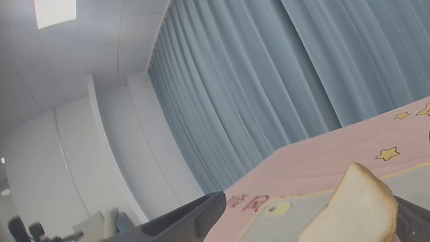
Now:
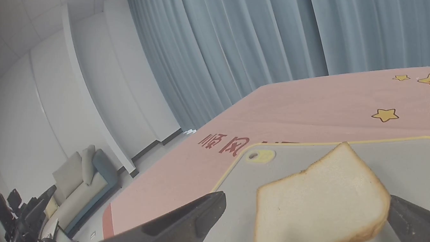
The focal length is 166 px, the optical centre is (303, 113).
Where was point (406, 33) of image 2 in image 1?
[404, 70]
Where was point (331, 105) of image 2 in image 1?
[339, 155]
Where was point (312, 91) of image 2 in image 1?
[324, 146]
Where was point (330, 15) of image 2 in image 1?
[332, 72]
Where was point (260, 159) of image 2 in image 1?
[279, 211]
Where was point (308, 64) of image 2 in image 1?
[321, 120]
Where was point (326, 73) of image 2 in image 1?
[338, 126]
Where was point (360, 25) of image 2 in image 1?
[360, 75]
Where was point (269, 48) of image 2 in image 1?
[283, 112]
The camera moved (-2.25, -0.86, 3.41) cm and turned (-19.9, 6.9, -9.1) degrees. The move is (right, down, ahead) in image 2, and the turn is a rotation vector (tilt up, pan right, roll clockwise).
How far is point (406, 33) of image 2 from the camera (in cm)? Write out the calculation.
Same point in image 1: (404, 70)
Lens distortion: too large to triangulate
Depth: about 68.8 cm
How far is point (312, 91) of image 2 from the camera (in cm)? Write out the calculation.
Same point in image 1: (324, 146)
Lens distortion: small
Without the rotation = (324, 146) rotated by (19.9, -6.9, 9.1) degrees = (303, 89)
Disparity in x = 303 - 312 = -9 px, too small to triangulate
Depth: about 37.8 cm
